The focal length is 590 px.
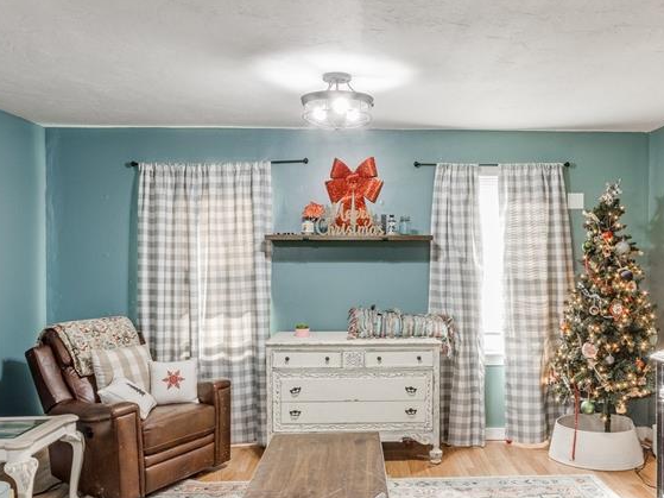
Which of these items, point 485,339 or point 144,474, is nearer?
point 144,474

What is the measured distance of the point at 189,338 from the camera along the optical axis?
15.7ft

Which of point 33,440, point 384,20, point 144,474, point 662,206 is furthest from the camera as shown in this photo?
point 662,206

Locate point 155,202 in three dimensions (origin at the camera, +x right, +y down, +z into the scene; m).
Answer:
(-1.38, -0.36, 4.85)

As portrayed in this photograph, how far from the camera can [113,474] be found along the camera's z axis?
358cm

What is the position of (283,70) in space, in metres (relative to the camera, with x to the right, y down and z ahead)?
(-0.25, -0.98, 3.30)

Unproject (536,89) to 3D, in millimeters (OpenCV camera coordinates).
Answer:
(1274, -986, 3581)

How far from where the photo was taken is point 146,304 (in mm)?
4810

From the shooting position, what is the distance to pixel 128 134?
4933 mm

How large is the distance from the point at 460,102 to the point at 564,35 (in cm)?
126

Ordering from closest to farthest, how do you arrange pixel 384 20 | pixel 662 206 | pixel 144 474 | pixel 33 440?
pixel 384 20
pixel 33 440
pixel 144 474
pixel 662 206

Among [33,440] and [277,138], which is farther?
[277,138]

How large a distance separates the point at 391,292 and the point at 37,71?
2.86 m

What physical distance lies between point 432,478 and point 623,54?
2888 millimetres

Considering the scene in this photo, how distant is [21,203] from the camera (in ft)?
15.1

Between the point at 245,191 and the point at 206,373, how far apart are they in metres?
1.48

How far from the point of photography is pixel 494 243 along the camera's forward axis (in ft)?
15.9

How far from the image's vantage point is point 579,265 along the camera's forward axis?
15.5 ft

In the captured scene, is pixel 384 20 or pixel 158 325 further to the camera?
pixel 158 325

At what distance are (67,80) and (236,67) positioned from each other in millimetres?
1086

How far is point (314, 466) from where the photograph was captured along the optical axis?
2871 millimetres

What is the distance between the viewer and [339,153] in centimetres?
484

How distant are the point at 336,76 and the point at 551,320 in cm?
266
